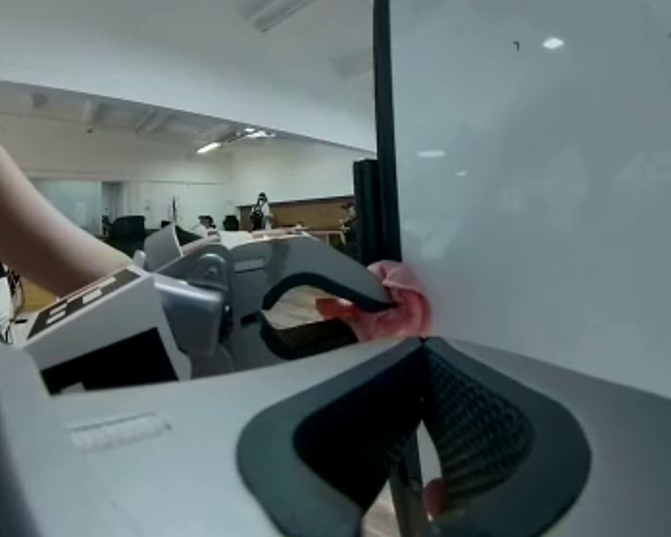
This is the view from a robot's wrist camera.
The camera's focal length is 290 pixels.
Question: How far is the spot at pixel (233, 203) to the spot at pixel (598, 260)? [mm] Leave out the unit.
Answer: 6401

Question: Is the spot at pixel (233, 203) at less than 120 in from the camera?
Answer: no

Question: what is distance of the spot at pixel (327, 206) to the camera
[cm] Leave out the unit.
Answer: 519.7

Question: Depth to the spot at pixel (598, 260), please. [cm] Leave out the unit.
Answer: 9.7

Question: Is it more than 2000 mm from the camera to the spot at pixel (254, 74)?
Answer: yes

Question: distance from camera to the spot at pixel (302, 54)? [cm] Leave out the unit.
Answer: 303.7

